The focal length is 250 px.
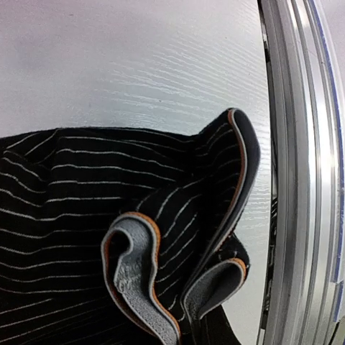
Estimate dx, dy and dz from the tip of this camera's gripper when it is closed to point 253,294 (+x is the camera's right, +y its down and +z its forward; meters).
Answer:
(0.047, 0.026, 0.041)

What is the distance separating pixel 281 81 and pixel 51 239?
0.566 feet

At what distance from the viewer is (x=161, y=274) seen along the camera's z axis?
0.072 metres

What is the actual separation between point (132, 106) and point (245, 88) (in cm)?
7.6

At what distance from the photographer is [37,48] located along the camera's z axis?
0.265 feet

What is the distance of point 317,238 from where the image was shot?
0.156 metres

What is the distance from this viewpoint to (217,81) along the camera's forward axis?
128 mm

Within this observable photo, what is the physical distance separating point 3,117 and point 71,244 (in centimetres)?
5.3

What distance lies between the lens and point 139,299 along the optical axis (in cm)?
6.6

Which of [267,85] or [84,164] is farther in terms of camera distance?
[267,85]

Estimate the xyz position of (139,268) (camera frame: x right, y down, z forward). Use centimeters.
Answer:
(-1.0, 2.8, 6.7)

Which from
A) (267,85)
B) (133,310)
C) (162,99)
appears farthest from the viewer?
(267,85)

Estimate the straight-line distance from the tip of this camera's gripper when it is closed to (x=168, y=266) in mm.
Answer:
30

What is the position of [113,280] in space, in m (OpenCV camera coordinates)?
(-0.017, 0.031, 0.065)

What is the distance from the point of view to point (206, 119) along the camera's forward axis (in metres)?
0.122

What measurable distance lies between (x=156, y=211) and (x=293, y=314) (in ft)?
0.496

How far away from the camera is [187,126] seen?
116 mm

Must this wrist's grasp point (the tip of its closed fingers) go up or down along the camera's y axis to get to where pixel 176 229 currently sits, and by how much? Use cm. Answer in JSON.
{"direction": "up", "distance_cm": 3.3}

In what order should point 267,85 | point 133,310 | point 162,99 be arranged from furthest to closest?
point 267,85
point 162,99
point 133,310

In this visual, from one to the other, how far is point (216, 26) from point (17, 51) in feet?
0.373

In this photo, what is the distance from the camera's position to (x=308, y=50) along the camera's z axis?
0.173 m

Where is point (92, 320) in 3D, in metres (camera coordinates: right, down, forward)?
(-0.032, 0.059, 0.082)

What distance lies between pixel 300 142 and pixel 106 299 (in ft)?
0.507

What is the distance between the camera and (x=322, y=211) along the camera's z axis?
6.30 inches

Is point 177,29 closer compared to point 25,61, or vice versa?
point 25,61

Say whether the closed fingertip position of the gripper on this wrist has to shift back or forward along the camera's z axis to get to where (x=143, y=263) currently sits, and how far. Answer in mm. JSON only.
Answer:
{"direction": "back", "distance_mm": 27}

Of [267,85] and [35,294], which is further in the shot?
[267,85]
